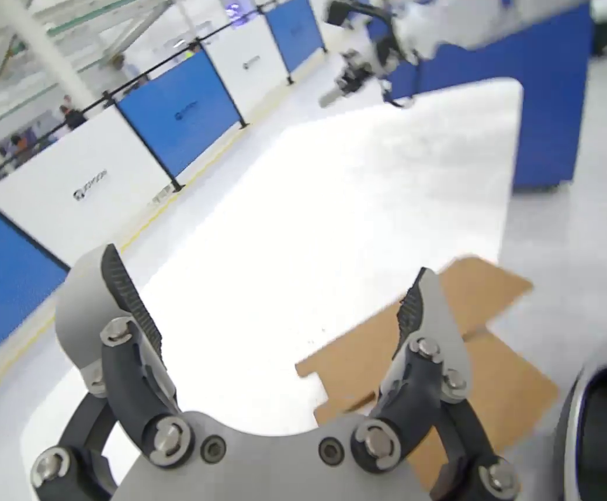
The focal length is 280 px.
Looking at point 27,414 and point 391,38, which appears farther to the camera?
point 27,414

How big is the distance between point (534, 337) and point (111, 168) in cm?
318.9

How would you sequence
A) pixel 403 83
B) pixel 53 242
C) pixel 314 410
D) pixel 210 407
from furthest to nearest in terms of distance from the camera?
pixel 53 242, pixel 403 83, pixel 210 407, pixel 314 410

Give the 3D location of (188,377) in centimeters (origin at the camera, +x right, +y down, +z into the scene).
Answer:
(-15.3, 17.0, 35.1)

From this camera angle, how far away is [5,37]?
3613mm

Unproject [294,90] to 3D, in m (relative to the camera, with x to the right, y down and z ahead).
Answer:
(-0.133, -2.320, 4.055)

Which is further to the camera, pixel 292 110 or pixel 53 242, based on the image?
pixel 292 110

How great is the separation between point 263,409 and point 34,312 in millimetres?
2830

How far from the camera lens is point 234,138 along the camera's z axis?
3.576 m

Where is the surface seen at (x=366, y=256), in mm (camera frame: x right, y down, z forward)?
(84, 8, 388)

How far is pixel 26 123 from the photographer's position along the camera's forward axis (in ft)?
14.152

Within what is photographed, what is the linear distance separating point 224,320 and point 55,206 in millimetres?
2718

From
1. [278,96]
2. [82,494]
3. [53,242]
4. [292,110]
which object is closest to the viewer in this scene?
[82,494]

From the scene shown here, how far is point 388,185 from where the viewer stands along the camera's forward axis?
481 millimetres

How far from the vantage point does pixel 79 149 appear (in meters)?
2.254

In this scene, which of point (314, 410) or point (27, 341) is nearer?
point (314, 410)

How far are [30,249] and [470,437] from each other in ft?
9.844

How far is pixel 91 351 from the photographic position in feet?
0.259

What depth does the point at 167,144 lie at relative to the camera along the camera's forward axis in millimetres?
2942

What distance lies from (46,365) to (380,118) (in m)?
2.383

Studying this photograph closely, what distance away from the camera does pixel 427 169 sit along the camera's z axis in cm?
46.9

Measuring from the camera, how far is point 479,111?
20.61 inches

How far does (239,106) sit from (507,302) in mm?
4052
